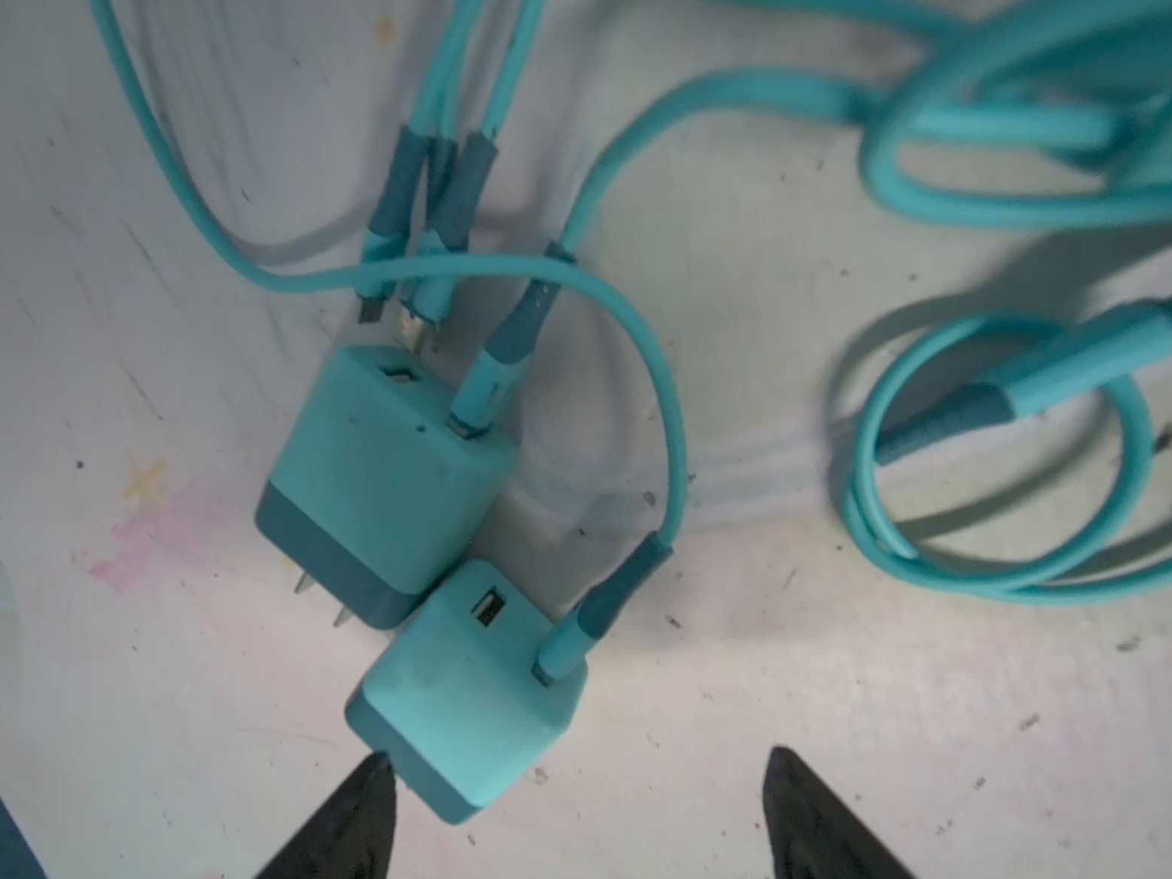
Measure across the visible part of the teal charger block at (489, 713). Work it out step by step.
Actual size ≈ 3.9 cm
Opposite edges: (405, 629), (537, 761)
Apparent size = √((537 − 405)² + (761 − 629)²) = 187 px
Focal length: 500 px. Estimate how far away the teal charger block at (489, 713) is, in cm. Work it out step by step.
Depth = focal length × actual size ÷ apparent size = 500 × 3.9 ÷ 187 = 10.4 cm
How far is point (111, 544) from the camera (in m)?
0.17
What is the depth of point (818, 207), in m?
0.09
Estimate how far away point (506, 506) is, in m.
0.12
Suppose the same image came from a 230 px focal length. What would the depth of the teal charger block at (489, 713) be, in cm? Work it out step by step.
Depth = focal length × actual size ÷ apparent size = 230 × 3.9 ÷ 187 = 4.8 cm
